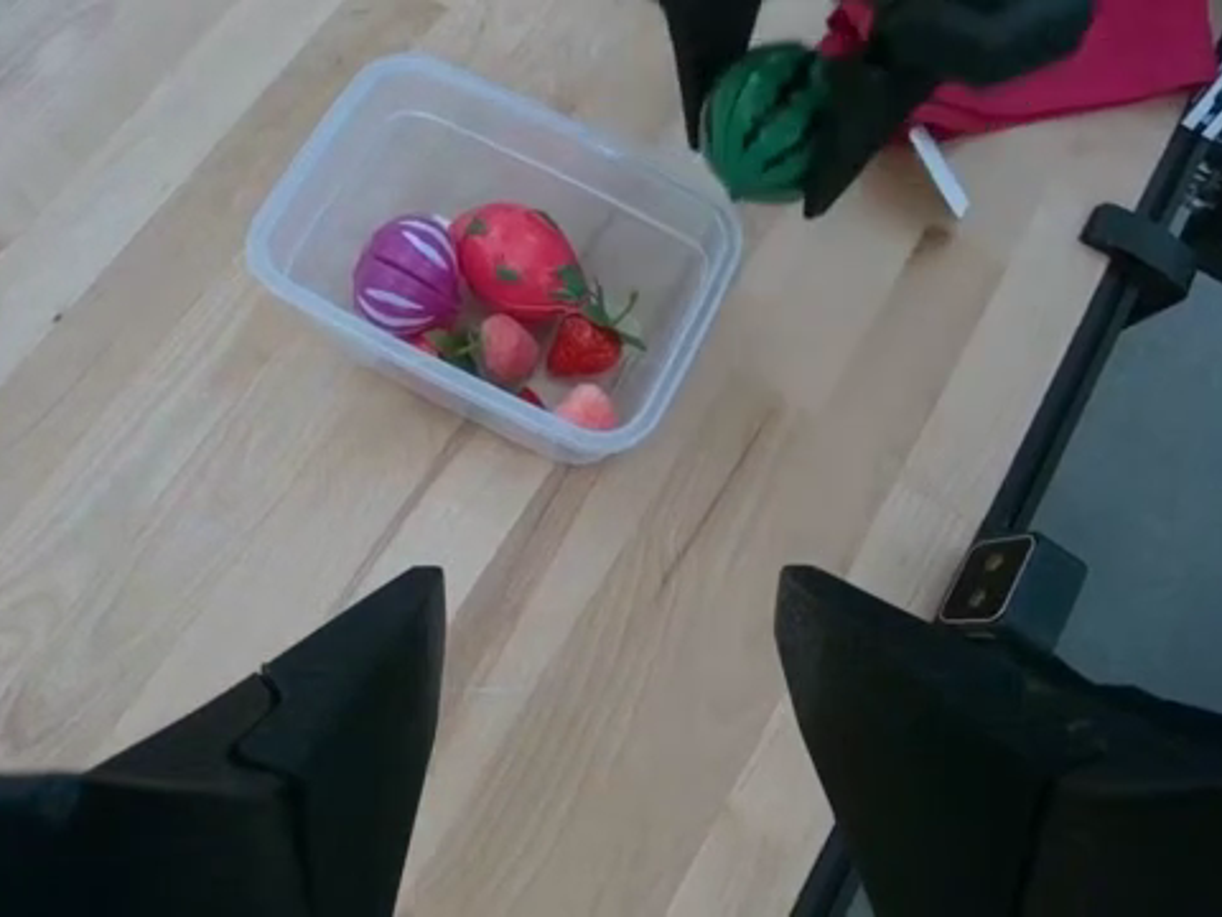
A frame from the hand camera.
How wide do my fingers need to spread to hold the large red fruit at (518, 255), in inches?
1.8
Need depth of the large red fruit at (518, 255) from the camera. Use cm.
35.6
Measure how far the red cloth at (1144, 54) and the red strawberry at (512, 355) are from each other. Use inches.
15.5
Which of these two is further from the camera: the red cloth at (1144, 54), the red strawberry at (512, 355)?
red cloth
